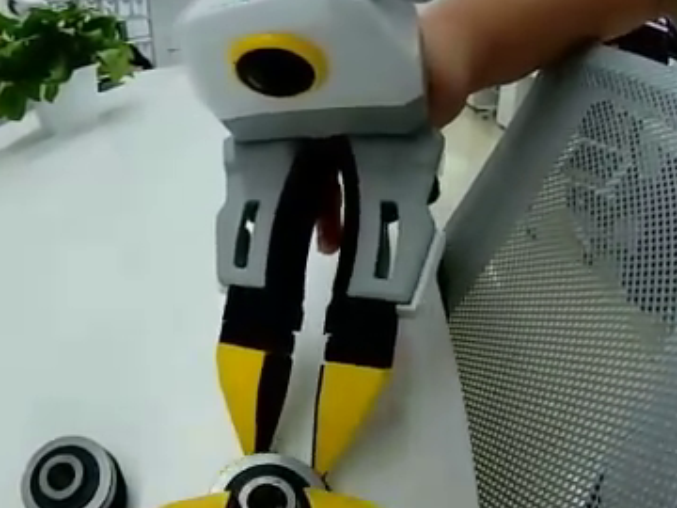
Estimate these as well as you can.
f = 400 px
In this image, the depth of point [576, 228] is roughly 18.7 cm.
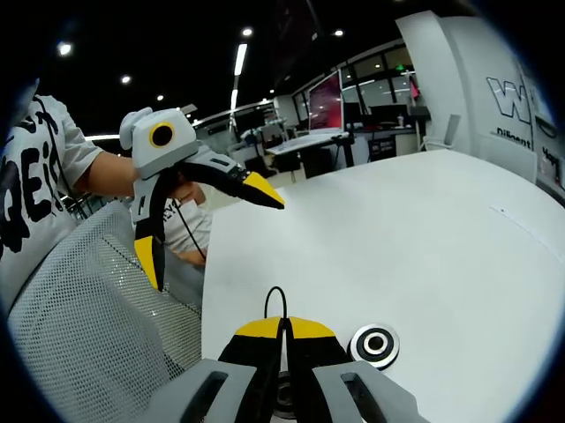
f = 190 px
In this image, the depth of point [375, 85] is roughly 237.0 cm.
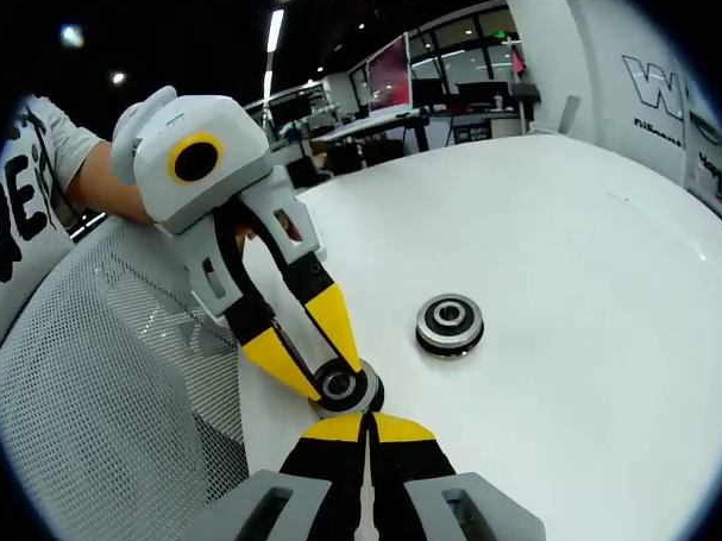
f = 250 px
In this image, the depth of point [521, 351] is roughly 12.8 cm.
